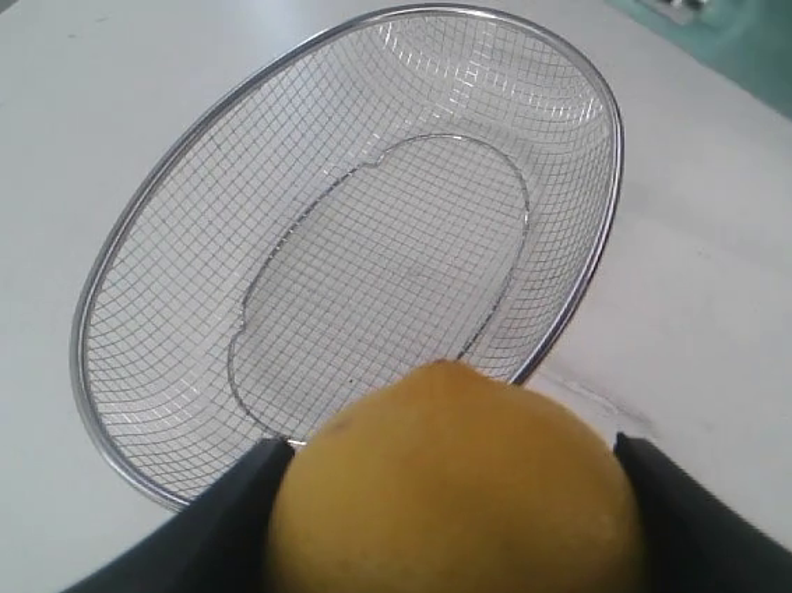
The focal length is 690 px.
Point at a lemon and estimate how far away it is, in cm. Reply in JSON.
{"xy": [454, 523], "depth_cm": 8.4}
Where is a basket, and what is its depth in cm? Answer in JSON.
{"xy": [140, 251], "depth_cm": 33.4}
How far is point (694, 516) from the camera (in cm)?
8.8
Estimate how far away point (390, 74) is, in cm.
39.9
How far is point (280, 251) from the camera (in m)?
0.384
